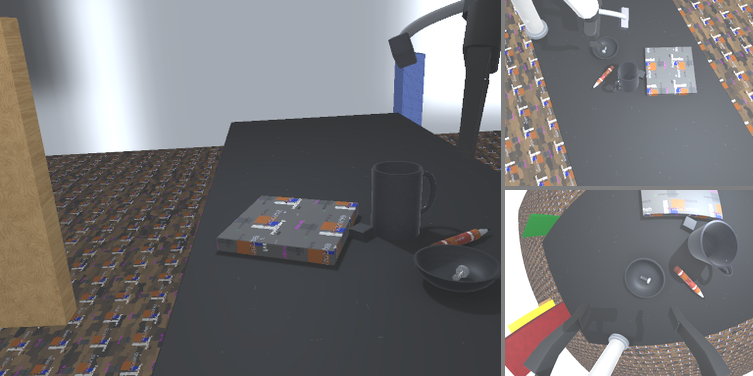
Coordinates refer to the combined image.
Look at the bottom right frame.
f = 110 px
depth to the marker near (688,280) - 9 inches
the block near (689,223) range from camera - 7 inches
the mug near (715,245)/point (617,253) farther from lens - point (617,253)
